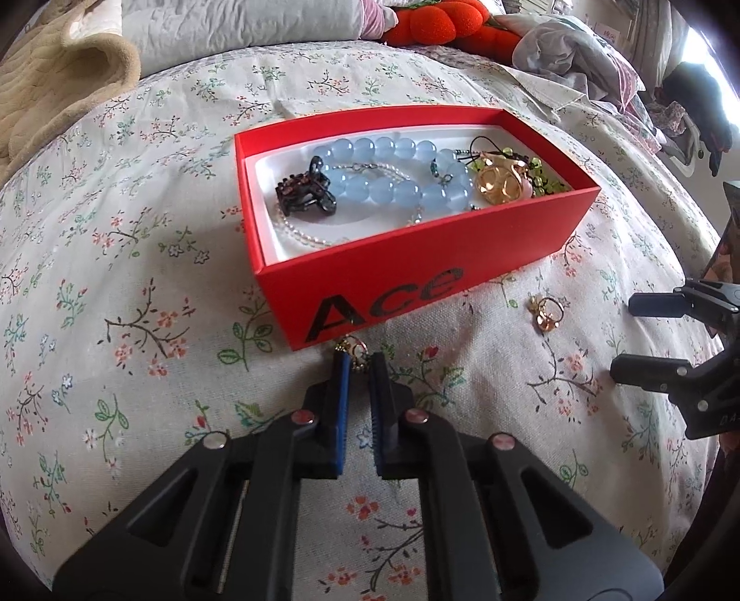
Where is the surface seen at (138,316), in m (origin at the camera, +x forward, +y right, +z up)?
(0.113, -0.111, -0.013)

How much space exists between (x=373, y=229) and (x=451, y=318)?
0.178ft

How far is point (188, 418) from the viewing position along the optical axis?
9.6 centimetres

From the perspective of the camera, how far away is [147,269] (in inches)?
5.03

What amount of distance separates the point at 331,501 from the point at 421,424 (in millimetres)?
52

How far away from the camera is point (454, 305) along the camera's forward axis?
12.9cm

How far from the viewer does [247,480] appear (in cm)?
6.4

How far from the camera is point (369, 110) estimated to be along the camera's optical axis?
5.10 inches

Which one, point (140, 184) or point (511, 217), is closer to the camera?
point (511, 217)

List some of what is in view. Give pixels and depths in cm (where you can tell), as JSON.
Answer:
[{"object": "small ring", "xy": [353, 348]}, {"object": "red box", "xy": [416, 273], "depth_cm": 10.1}]

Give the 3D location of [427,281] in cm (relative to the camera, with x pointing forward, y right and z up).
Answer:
(11.0, 2.7, 0.4)

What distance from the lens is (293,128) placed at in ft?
0.405

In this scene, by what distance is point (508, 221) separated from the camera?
0.096 m

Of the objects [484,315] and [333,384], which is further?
[484,315]

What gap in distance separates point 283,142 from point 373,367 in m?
0.115

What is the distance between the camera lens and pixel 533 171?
0.418ft

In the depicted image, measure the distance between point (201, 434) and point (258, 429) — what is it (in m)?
0.026

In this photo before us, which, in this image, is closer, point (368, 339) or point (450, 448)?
point (450, 448)
